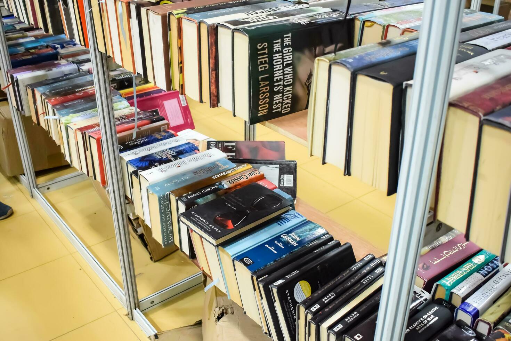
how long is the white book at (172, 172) 0.22 m.
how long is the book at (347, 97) 0.21 m.
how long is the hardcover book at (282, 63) 0.24 m.
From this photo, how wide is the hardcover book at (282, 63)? 0.16 m.
